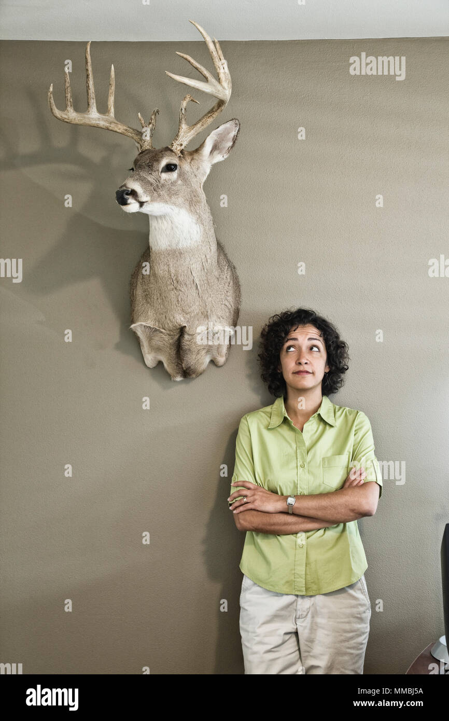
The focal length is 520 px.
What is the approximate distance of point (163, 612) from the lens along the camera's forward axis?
7.07ft

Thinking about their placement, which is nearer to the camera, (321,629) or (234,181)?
(321,629)

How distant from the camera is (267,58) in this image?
228cm

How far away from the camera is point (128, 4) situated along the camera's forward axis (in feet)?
6.89

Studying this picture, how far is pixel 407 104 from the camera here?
7.40 feet

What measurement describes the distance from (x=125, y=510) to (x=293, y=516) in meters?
0.74

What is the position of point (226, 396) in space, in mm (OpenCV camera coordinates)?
(10, 150, 2211)

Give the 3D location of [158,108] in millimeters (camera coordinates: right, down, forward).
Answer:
(-283, -1089, 2264)

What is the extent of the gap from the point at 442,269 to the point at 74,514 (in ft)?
6.13

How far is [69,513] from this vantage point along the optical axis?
221cm

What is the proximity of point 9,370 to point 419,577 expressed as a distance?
75.6 inches

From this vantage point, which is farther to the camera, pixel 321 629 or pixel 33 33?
pixel 33 33

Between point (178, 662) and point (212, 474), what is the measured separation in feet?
2.51

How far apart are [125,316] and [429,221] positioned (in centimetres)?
136

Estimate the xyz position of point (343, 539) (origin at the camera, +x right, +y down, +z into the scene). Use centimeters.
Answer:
(43, 65, 191)

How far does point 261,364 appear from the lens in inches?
85.4

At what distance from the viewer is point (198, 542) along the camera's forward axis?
7.12 ft

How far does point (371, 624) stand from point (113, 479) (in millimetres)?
1205

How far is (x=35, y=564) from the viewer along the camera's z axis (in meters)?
2.19

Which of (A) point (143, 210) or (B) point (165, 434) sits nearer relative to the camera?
(A) point (143, 210)

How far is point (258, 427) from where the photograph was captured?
6.69 ft
